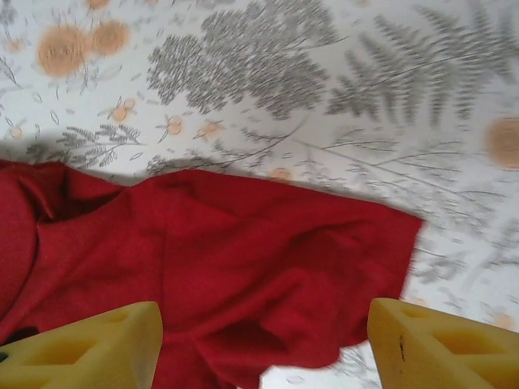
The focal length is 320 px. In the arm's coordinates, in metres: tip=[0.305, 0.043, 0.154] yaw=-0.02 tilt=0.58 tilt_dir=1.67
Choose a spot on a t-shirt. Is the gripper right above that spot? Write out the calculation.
T-shirt: at (227, 251)
Where the gripper would land: (277, 273)
Gap right in the image ≈ -0.034 m
Gap up in the image ≈ 0.014 m
Image right, in the arm's axes = (cos(yaw), sin(yaw)) = (cos(-0.02), sin(-0.02)) = (1.000, -0.020)
Image up, in the arm's axes = (-sin(yaw), cos(yaw)) = (0.020, 1.000)
Move = gap right × image right + gap up × image up = -0.034 × (1.000, -0.020) + 0.014 × (0.020, 1.000) = (-0.034, 0.015) m
New position = tip + move = (0.305, 0.043) + (-0.034, 0.015) = (0.271, 0.058) m
Length of the move = √((-0.034)² + 0.015²) = 0.037 m
Lined up (within 0.02 m)? 0.037 ≥ 0.02, so no
